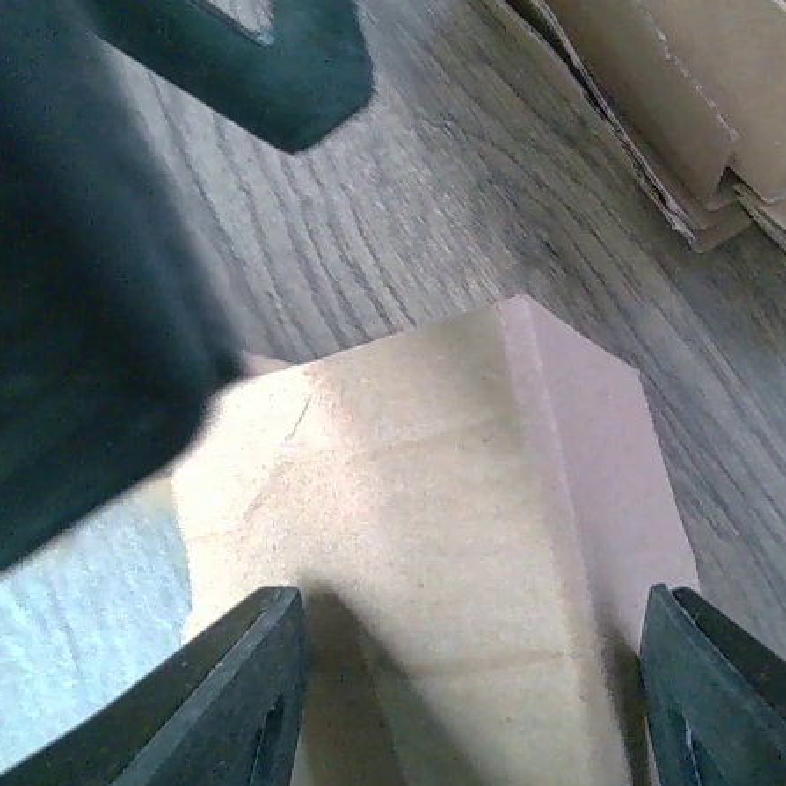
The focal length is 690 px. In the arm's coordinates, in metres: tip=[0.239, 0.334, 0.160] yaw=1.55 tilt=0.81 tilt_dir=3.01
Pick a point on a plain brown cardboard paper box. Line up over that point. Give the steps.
Plain brown cardboard paper box: pixel (456, 484)
Spot straight below the gripper: (473, 627)
Gap right in the image ≈ -0.003 m
Gap up in the image ≈ 0.018 m
Image right, in the arm's axes = (cos(yaw), sin(yaw)) = (cos(1.55), sin(1.55)) = (0.021, 1.000)
Image up, in the arm's axes = (-sin(yaw), cos(yaw)) = (-1.000, 0.021)
Move = gap right × image right + gap up × image up = -0.003 × (0.021, 1.000) + 0.018 × (-1.000, 0.021) = (-0.018, -0.003) m
New position = tip + move = (0.239, 0.334) + (-0.018, -0.003) = (0.221, 0.331) m
Distance to move = √((-0.018)² + (-0.003)²) = 0.018 m
Lined up before moving (within 0.02 m)? 0.018 < 0.02, so yes
